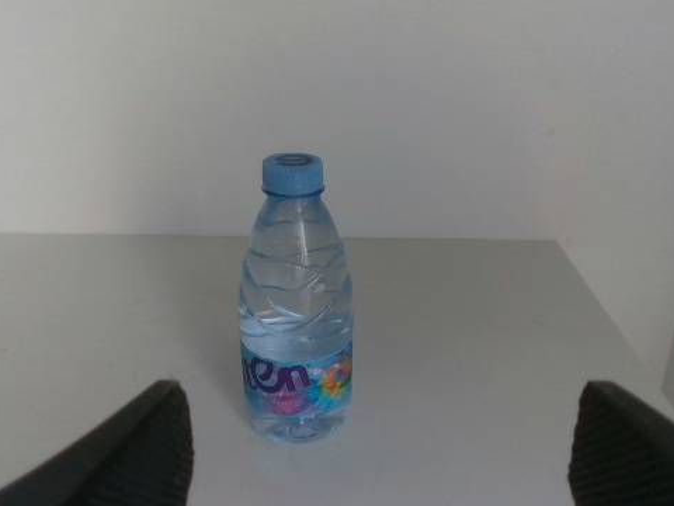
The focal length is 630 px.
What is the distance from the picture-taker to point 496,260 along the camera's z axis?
0.61 metres

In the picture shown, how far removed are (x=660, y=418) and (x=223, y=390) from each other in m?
0.36

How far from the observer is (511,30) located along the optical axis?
56.9 cm

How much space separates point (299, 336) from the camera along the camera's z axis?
341mm

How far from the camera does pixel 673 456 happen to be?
0.284 feet

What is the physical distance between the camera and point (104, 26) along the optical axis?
57.8cm

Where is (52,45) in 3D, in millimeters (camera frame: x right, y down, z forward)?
(-258, -188, 587)

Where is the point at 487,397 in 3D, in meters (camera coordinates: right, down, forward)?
(0.100, 0.096, 0.422)

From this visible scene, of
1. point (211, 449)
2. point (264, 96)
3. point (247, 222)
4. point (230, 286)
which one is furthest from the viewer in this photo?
point (247, 222)

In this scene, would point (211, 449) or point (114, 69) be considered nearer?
point (211, 449)

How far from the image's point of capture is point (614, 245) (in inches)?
26.10

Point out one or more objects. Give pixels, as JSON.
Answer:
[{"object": "water bottle", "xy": [298, 322]}]

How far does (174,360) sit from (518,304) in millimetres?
284

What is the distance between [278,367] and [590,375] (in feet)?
0.76

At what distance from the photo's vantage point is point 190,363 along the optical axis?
45.4 centimetres

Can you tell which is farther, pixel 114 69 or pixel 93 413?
pixel 114 69

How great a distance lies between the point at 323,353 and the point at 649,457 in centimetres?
26.3

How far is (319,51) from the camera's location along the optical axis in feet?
1.91
